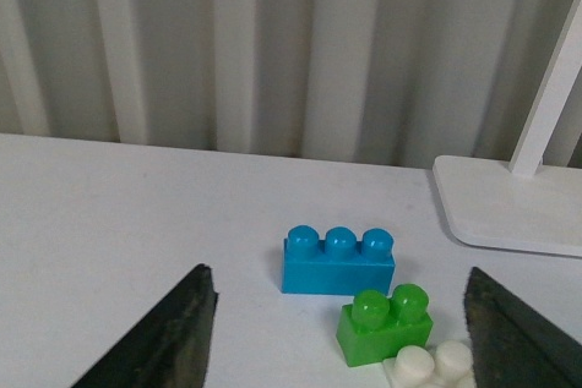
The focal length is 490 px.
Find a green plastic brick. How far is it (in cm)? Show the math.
Pixel: (376, 324)
Endpoints: (337, 332), (427, 315)
Apparent size = √((427 - 337)² + (332 - 315)²) = 92 px
Actual size ≈ 7.2 cm
Depth = focal length × actual size / apparent size = 490 × 7.2 / 92 = 38.3 cm
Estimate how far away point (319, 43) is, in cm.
61.1
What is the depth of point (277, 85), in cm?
65.9
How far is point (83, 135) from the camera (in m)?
0.71
